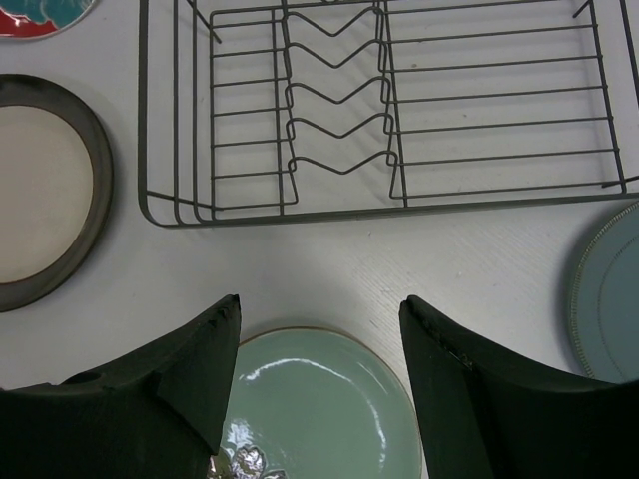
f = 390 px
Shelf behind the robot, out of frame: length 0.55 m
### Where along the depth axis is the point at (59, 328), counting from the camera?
35.9 centimetres

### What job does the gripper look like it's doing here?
It looks like it's loading plates into a dish rack.

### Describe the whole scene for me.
A wire dish rack with nothing in the visible part sits on a pale surface, with several plates around it, all partly cut off or covered. A glossy green one is at the bottom between two dark gripper fingers, a cream one with a dark rim is on the left, and a blue-grey one is on the right. A bit of a red and teal item shows in the top-left corner.

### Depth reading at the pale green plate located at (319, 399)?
33.9 centimetres

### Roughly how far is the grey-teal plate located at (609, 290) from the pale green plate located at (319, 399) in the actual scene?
26.8 centimetres

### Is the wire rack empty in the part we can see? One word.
Yes

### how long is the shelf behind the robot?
The shelf behind the robot is 0.55 m long.

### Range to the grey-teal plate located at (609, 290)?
33.6 centimetres

